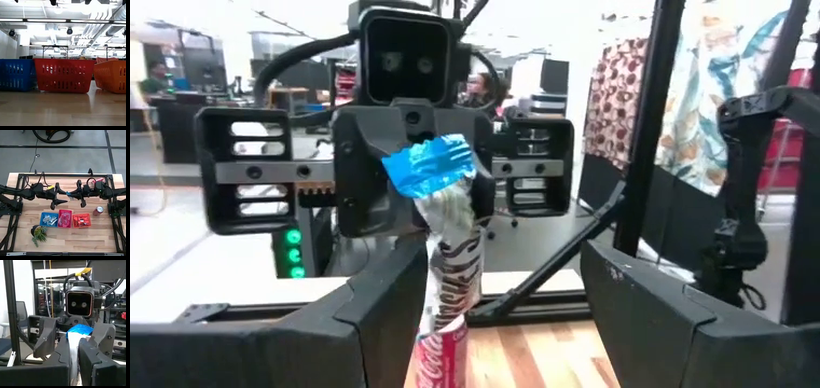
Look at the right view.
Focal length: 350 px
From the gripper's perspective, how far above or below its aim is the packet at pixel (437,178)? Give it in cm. up by 2.8 cm
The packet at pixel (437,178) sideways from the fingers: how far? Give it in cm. left by 2.0 cm
